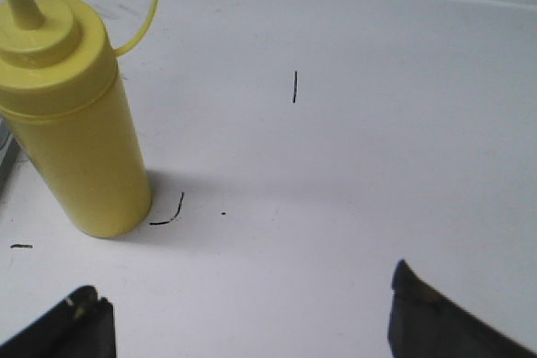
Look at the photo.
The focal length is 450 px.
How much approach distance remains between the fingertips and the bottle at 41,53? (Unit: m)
Around 0.10 metres
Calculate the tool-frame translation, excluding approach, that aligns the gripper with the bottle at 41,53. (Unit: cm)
9 centimetres left, then 6 centimetres up
